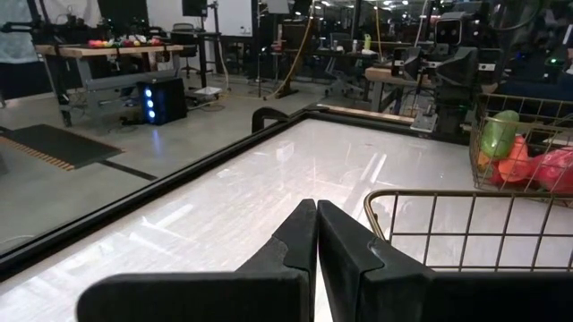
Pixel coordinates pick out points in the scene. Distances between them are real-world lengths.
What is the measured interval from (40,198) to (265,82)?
352.2 centimetres

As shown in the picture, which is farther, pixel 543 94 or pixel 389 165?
pixel 543 94

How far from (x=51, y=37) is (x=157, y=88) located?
36.95 inches

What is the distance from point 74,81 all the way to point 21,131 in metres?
0.715

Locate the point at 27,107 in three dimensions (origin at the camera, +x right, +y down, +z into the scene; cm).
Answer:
(-325.9, -69.7, 356.6)

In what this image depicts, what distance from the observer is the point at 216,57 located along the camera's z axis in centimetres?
475.6

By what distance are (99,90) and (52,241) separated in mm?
3116

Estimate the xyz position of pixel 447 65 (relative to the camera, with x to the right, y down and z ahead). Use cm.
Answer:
(26.7, -16.6, 48.8)

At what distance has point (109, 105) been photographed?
9.833 ft

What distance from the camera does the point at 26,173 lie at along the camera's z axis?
211.3cm

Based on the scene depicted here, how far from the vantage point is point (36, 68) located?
11.081 feet

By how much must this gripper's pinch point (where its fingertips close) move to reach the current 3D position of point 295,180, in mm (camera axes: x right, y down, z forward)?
(1, 8, 374)

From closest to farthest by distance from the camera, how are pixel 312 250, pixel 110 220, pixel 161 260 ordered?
pixel 312 250
pixel 161 260
pixel 110 220

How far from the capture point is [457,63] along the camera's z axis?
47.6cm

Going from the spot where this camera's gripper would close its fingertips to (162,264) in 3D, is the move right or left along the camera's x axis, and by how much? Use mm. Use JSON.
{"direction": "left", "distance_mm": 144}

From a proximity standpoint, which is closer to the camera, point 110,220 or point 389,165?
point 110,220

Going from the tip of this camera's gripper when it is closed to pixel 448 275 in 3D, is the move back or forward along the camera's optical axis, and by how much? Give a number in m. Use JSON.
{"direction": "back", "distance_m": 0.075}

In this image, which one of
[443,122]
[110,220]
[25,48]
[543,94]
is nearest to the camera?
[110,220]

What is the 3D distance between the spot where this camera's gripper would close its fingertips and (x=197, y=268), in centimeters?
23.6

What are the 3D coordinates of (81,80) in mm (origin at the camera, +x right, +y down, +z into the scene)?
(-1937, -774, 2678)

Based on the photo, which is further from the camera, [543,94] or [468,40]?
[543,94]

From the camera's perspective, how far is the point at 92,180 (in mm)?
2065

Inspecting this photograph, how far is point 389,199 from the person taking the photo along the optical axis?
0.433 metres

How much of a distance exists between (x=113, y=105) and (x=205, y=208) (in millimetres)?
3239

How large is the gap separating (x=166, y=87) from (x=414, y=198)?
3.224 meters

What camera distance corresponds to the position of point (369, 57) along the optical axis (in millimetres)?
3231

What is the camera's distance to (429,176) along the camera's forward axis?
1.661ft
